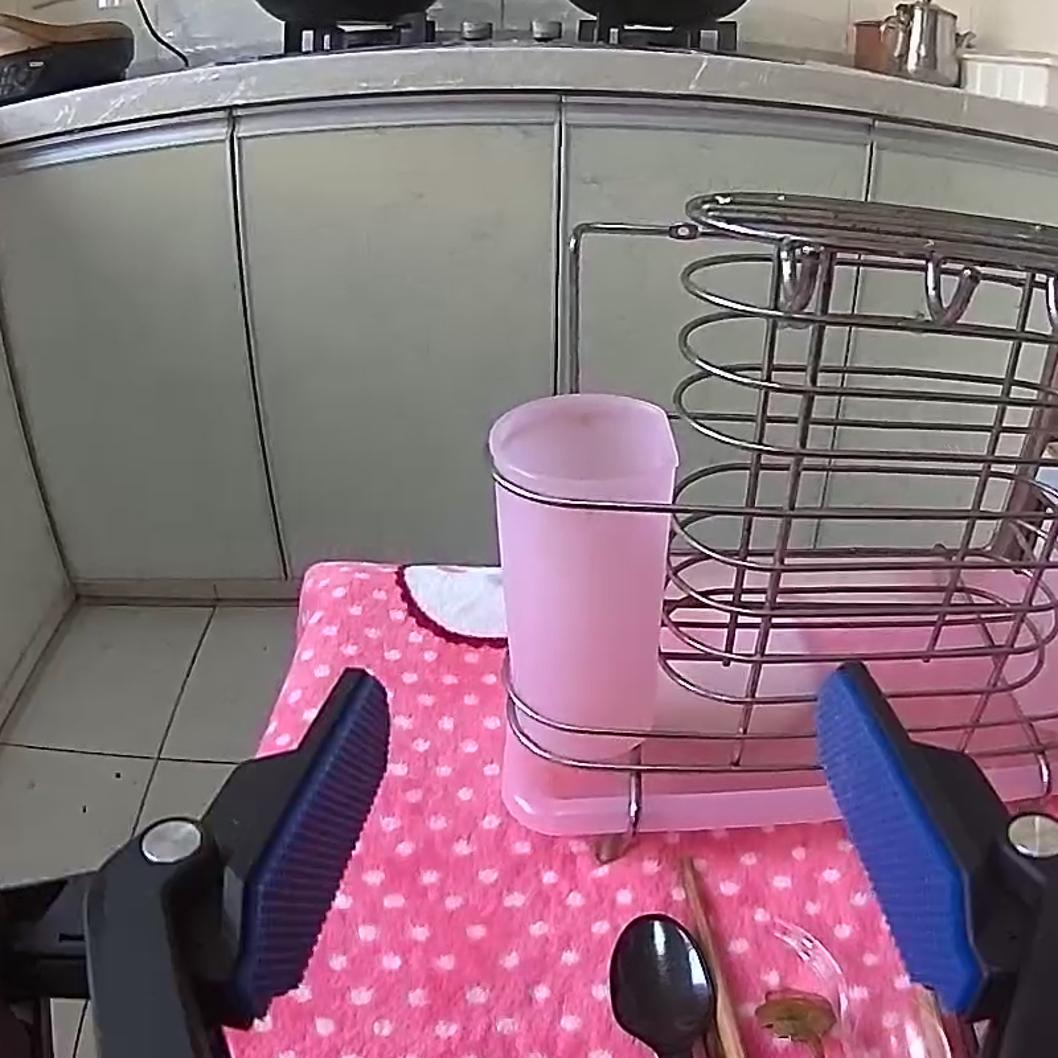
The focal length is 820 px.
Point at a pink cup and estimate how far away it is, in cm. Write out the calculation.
Pixel: (582, 575)
Edge pixels: (504, 577), (665, 577)
Size in the image = 665 - 504 = 161 px
True size ≈ 5.2 cm
Depth = focal length × true size / size in the image = 820 × 5.2 / 161 = 26.5 cm
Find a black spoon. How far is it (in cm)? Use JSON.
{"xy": [663, 999], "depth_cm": 23.3}
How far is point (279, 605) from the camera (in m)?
1.17
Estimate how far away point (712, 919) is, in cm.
27.3
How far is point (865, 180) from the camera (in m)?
0.96
